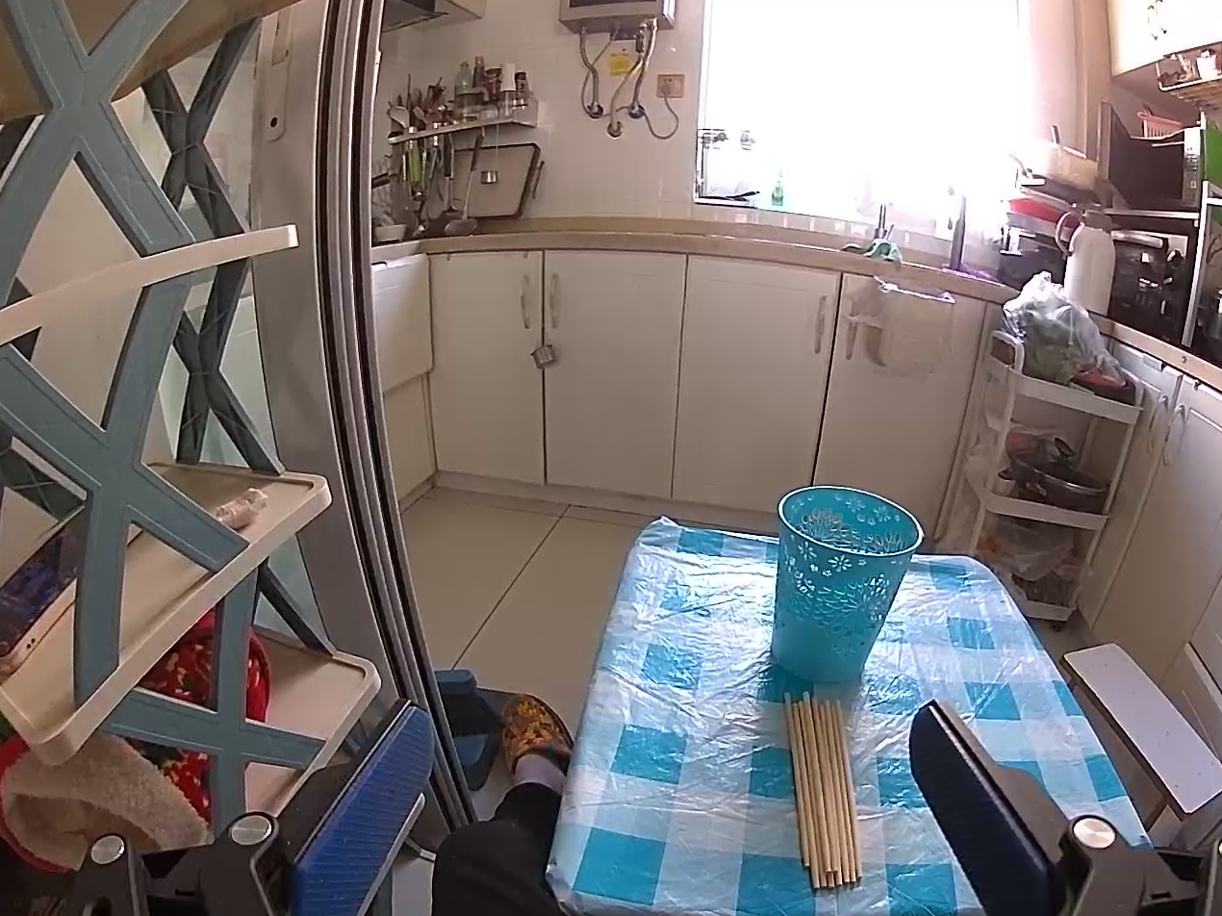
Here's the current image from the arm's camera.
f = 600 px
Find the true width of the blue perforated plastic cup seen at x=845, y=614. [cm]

Around 11.7 cm

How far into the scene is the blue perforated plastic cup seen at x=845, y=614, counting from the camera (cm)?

Around 53.7 cm

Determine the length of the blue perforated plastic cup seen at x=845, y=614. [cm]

Around 20.0 cm

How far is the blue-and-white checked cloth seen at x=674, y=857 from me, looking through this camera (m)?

Around 0.398 m

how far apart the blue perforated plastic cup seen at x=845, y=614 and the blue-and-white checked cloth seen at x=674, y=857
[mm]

Around 271 mm

